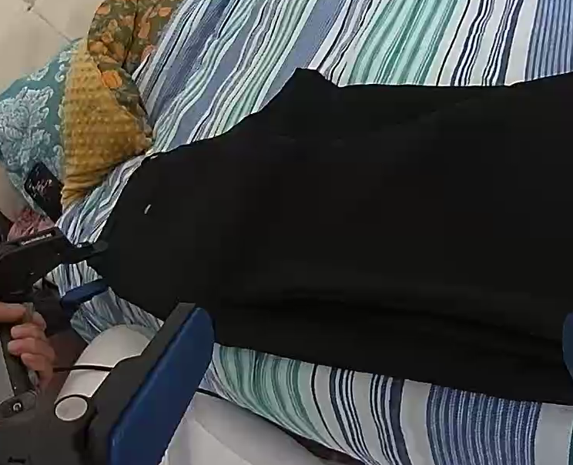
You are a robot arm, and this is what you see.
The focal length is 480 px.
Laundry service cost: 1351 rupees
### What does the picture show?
A black garment lies spread on a striped bed or couch cover, with patterned pillows or fabric in the corner and gripper parts with blue pads at the edges, one of them near a hand.

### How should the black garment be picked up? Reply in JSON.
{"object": "black garment", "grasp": "pinch an edge or corner", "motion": "lift slowly", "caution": "avoid gripping the striped fabric underneath"}

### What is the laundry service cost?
The laundry service costs 1351 rupees.

### does the point seen at x=454, y=218 exceed 90 mm in distance from the camera
Return a boolean.
True

### How far back from the lens is point x=376, y=419? I need it in mm.
Roughly 210 mm.

### camera to point x=115, y=267 longer than camera to point x=222, y=259? Return a boolean.
True

### does the camera sit more than 200 mm from point x=506, y=24
Return a boolean.
True

